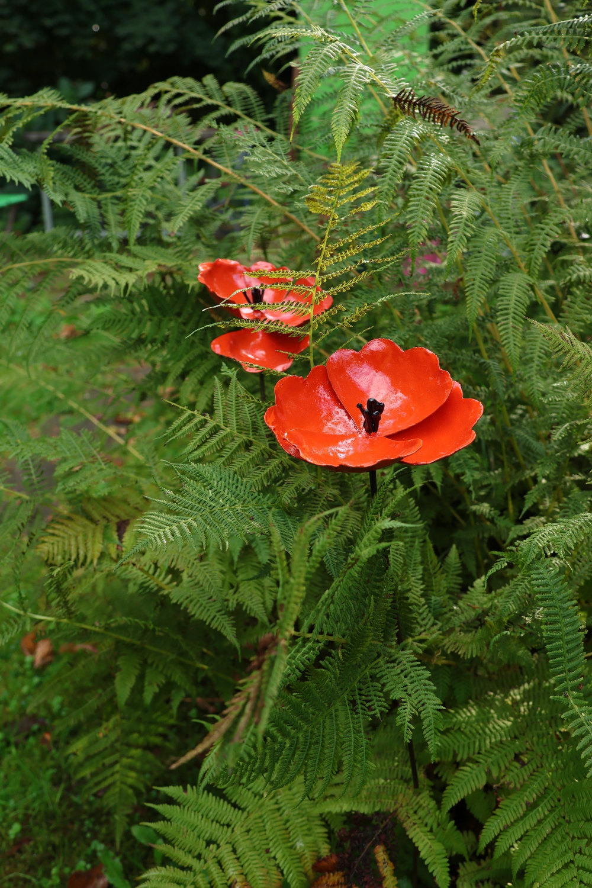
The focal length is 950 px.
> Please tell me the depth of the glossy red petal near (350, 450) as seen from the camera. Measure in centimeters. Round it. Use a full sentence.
The glossy red petal near (350, 450) lies at roughly 87 centimeters from the camera.
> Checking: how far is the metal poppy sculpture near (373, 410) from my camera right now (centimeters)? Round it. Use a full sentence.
The z-distance from the camera to the metal poppy sculpture near (373, 410) is 87 centimeters.
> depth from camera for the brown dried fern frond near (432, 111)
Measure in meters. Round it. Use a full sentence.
The estimated depth of the brown dried fern frond near (432, 111) from the camera is 0.93 meters.
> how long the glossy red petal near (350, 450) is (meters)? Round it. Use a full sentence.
From one end to the other, the glossy red petal near (350, 450) is roughly 0.12 meters.
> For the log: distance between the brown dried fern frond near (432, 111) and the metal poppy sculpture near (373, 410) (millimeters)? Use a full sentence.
The brown dried fern frond near (432, 111) and the metal poppy sculpture near (373, 410) are 307 millimeters apart.
